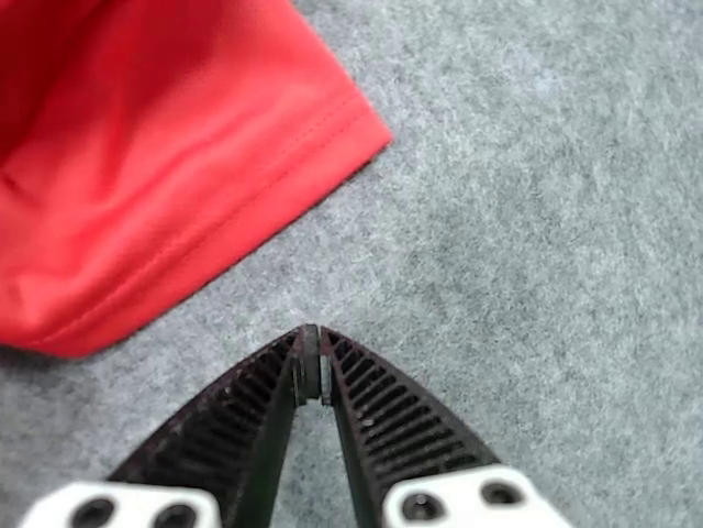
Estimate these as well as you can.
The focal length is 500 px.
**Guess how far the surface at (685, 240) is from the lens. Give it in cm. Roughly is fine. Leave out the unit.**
21

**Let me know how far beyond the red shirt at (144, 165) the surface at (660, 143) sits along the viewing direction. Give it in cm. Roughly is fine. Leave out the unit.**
6

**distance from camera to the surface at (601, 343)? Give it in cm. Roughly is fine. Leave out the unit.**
19

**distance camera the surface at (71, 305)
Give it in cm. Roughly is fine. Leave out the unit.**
12

